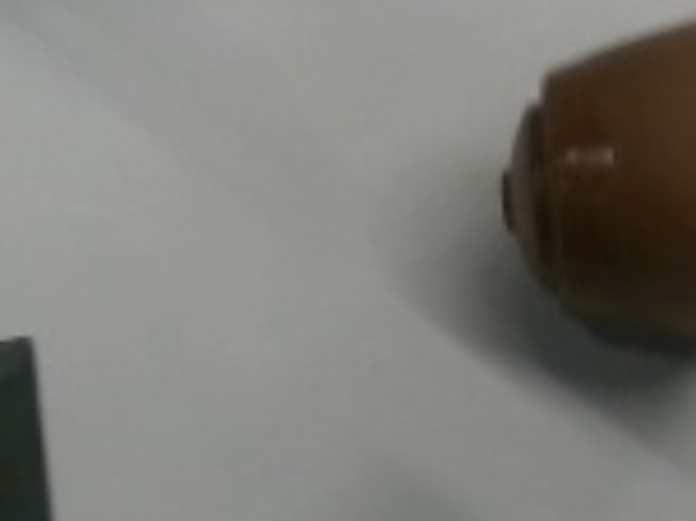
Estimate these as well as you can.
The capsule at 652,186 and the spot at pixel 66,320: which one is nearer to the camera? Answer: The capsule at 652,186
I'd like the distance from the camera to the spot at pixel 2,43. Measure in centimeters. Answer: Approx. 18.2 cm
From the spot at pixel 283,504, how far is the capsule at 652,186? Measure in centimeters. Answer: Approx. 6.9 cm
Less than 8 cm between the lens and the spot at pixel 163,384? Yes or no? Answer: No
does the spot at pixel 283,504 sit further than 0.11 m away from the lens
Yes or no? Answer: Yes
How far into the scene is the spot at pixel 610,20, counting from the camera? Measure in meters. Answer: Approx. 0.195 m
